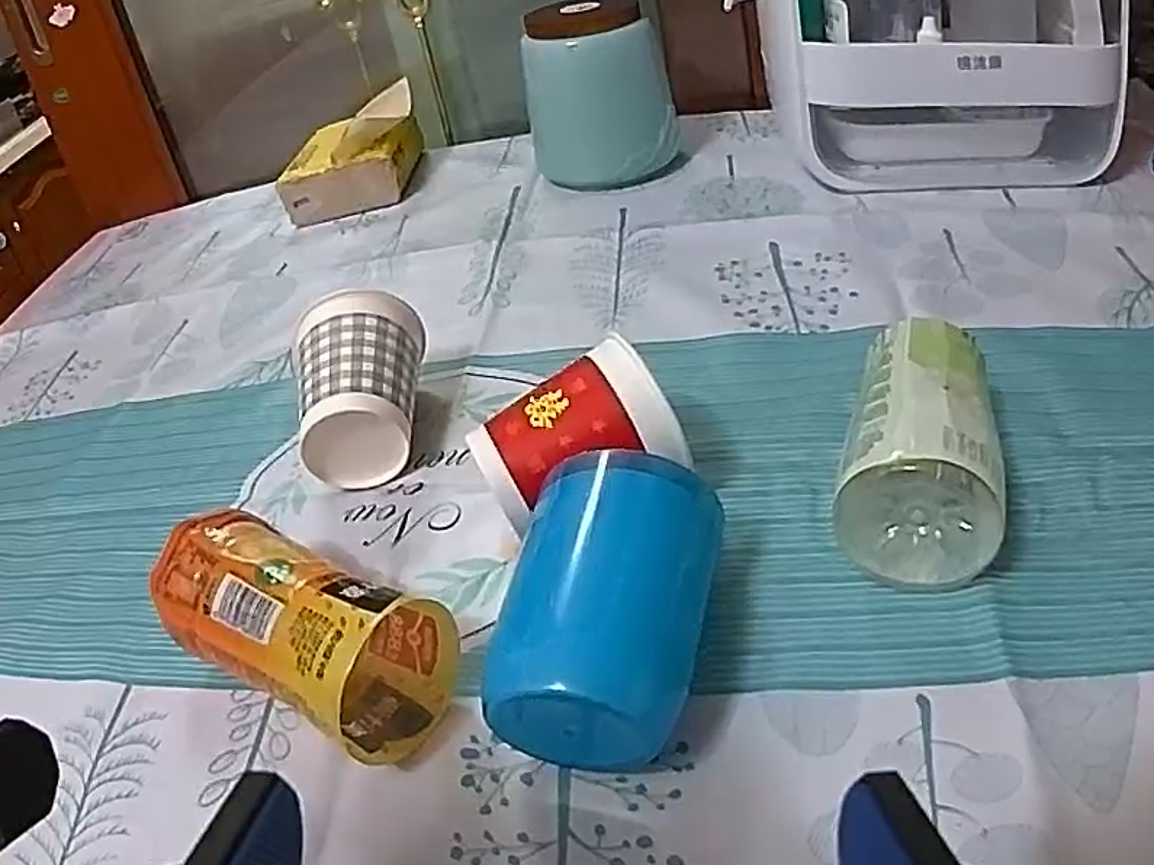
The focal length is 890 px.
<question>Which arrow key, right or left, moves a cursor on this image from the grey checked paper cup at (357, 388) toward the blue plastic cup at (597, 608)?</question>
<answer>right</answer>
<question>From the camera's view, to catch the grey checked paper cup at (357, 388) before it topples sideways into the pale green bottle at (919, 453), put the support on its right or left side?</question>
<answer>right</answer>
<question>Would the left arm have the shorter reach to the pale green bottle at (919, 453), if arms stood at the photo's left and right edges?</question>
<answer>no</answer>
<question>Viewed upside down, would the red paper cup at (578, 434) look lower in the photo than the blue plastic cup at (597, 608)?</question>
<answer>yes</answer>
